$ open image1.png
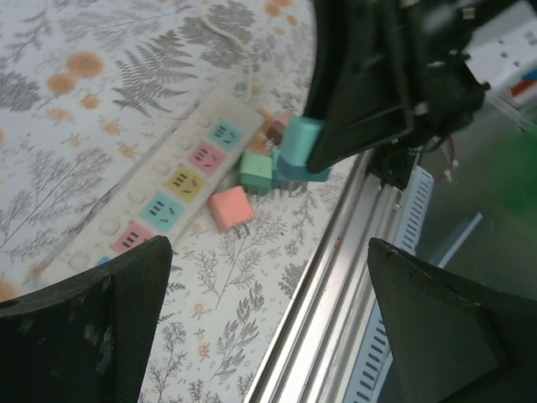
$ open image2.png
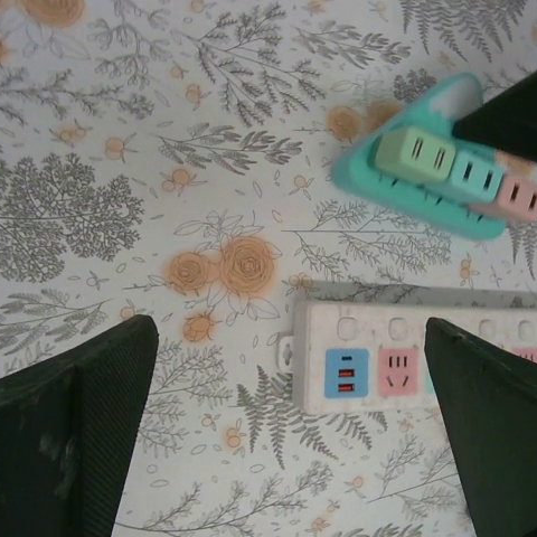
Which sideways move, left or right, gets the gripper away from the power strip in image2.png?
left
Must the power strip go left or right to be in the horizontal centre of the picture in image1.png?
right
